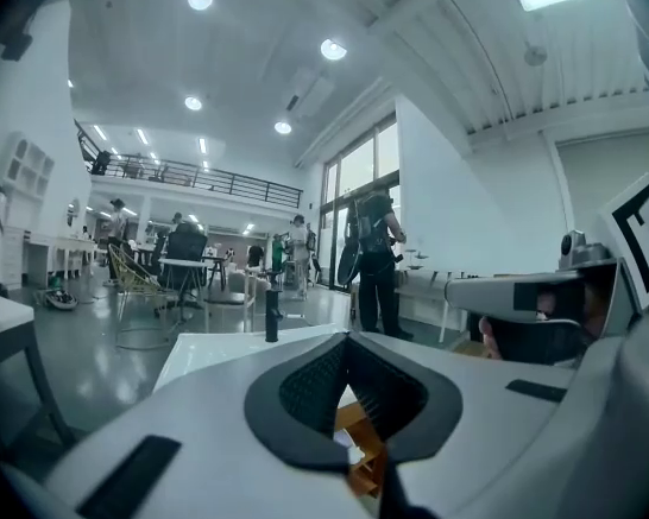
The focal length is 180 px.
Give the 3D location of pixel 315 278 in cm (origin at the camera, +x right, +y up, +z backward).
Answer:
(-29.2, -61.7, -581.0)

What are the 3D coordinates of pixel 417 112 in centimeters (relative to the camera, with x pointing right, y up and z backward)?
(170.3, 277.5, -247.4)

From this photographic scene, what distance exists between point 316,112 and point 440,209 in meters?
4.562

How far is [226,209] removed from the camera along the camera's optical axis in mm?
5367

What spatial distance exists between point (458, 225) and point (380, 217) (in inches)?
50.67

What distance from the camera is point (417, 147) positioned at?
2552mm

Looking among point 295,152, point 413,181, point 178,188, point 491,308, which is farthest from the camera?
point 295,152

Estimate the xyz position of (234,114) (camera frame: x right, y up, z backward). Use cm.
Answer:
(-297.8, 453.9, -445.5)

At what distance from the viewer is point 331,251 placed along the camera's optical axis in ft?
17.410

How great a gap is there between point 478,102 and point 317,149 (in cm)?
503.0

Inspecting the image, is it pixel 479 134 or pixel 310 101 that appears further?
pixel 310 101

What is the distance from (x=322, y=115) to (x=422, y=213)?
14.399 ft

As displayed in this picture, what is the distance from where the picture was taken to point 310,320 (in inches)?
92.06

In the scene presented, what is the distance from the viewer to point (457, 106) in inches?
53.42

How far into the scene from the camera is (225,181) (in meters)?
5.377

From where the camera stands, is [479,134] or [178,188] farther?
[178,188]

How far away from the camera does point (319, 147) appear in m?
5.330

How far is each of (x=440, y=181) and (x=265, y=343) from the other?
294.7cm

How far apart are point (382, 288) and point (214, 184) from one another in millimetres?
6118

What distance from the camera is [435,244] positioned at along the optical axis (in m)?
2.323

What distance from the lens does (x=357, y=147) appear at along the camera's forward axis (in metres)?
4.633

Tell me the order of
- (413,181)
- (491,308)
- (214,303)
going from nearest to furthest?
(491,308) → (214,303) → (413,181)

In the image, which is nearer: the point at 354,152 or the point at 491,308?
the point at 491,308
